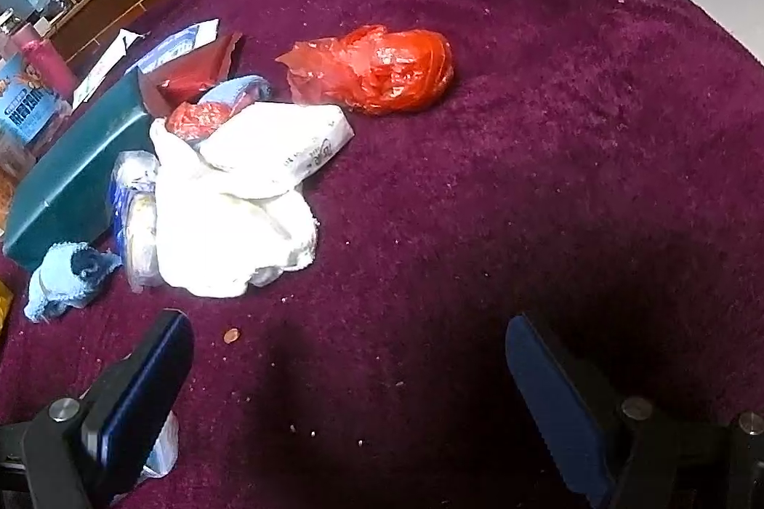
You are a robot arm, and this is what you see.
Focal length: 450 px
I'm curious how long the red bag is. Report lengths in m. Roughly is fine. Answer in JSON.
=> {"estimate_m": 0.07}
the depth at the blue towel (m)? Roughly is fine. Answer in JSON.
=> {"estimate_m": 0.21}
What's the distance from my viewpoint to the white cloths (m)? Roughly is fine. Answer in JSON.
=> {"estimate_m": 0.17}
